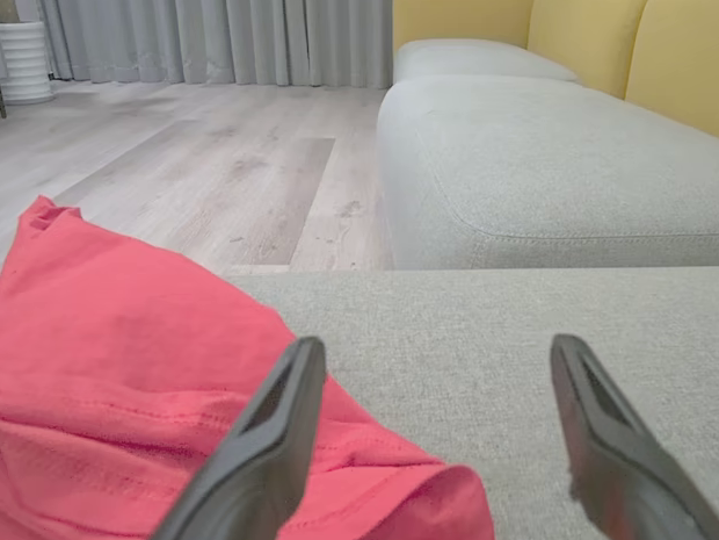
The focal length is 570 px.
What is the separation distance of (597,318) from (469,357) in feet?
0.300

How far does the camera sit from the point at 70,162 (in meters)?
2.027

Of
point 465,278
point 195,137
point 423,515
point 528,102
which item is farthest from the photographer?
point 195,137

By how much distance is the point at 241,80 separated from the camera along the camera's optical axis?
140.75 inches

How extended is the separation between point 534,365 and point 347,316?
10.9cm

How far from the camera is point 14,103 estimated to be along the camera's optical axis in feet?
9.586

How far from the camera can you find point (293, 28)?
343.4cm

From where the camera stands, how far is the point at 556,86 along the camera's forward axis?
1.338m

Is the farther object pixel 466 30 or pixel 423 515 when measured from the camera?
pixel 466 30

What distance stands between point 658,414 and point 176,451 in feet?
0.656

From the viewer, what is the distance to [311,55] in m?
3.485

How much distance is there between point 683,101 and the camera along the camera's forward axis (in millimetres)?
1184

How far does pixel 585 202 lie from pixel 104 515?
56.2 cm

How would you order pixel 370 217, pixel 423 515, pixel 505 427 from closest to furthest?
1. pixel 423 515
2. pixel 505 427
3. pixel 370 217

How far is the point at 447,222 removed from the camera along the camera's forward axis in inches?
25.55

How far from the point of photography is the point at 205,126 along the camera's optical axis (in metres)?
2.506

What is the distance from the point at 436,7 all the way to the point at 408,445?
270.6 cm

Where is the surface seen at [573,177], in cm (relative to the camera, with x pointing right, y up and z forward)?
(25.4, 11.1, 65.3)

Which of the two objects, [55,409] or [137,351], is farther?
[137,351]

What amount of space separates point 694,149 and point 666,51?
2.141 feet

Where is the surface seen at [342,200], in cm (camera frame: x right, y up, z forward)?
(-4.3, 19.7, 165.9)

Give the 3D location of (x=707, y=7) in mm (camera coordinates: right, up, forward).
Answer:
(719, 548, 1110)

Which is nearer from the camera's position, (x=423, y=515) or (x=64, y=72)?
(x=423, y=515)
